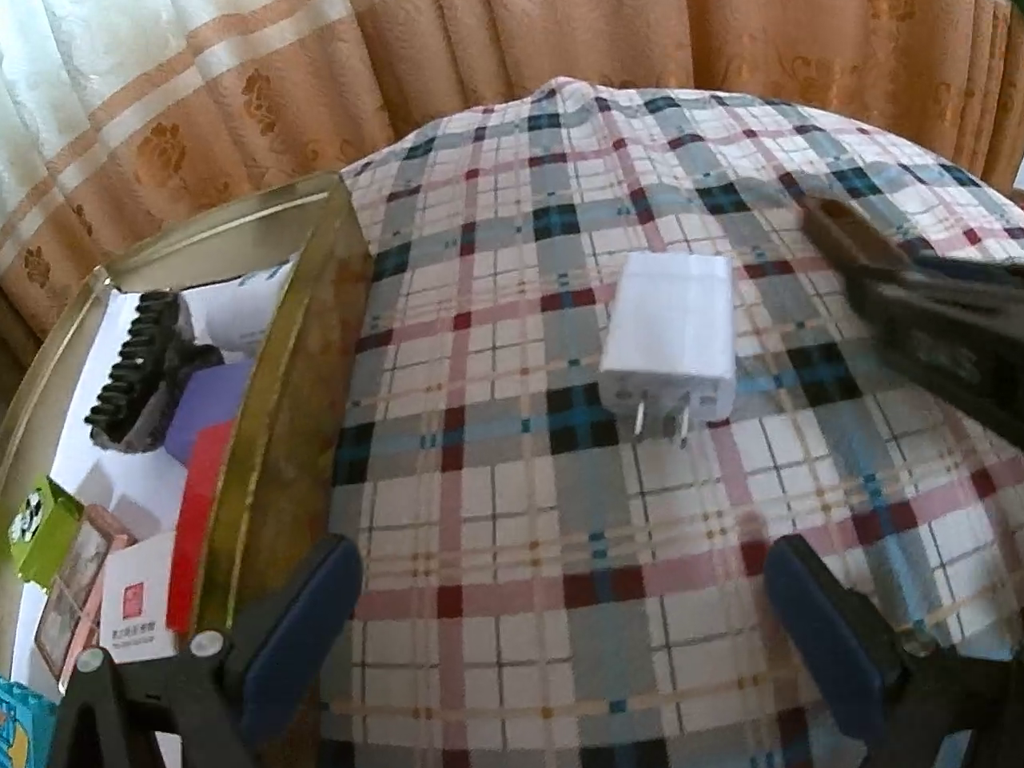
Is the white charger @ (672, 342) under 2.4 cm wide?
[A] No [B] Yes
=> [A]
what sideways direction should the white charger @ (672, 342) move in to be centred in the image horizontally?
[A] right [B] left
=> [B]
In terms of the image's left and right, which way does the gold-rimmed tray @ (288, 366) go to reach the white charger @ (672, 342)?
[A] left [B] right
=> [B]
